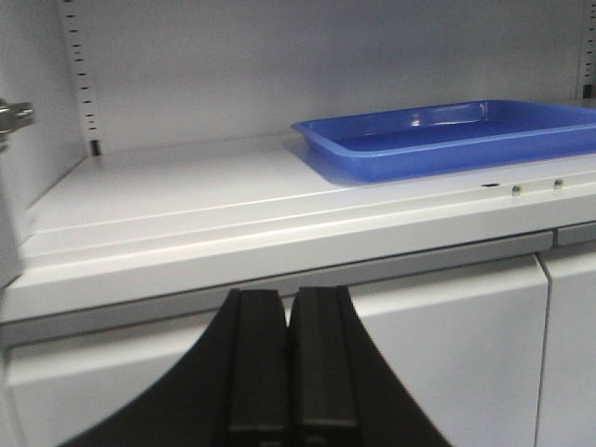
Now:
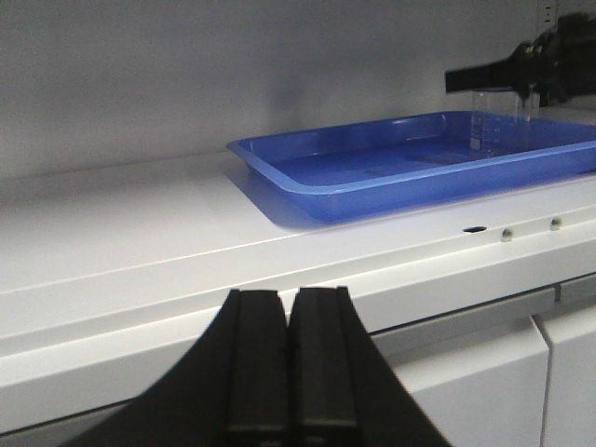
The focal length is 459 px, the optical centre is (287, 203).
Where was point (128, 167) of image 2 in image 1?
[209, 143]
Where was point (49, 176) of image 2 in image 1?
[147, 149]
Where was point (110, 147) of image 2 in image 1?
[195, 127]
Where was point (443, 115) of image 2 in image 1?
[484, 103]
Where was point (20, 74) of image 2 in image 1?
[127, 65]
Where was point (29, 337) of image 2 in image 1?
[166, 238]
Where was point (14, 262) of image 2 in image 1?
[141, 201]
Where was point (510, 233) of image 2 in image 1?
[519, 189]
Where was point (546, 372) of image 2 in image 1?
[546, 301]
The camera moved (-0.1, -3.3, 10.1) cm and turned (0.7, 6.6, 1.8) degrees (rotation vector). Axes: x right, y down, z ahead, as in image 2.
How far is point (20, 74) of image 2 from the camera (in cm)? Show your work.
Match in image 1: (127, 65)
Lens distortion: small
Without the rotation = (127, 65) rotated by (-0.7, -6.6, -1.8) degrees = (61, 71)
Disparity in x = 61 - 20 = 41 px
Pixels from centre = 61 - 287 = -226 px
Depth = (focal length * move right - pixels from centre * move ahead) / disparity = (459 * (-0.1) - (-226) * 10.1) / 41 = (-45.9 - (-2282.6)) / 41 = 2236.7 / 41 = 54.6 cm
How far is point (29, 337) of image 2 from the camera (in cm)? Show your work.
Match in image 1: (166, 238)
Lens distortion: small
Without the rotation = (166, 238) rotated by (-0.7, -6.6, -1.8) degrees = (109, 250)
Disparity in y = 250 - 337 = -87 px
Pixels from centre = 250 - 203 = 47 px
Depth = (focal length * move down - pixels from centre * move ahead) / disparity = (459 * (-3.3) - 47 * 10.1) / (-87) = (-1514.7 - 474.7) / (-87) = -1989.4 / (-87) = 22.9 cm
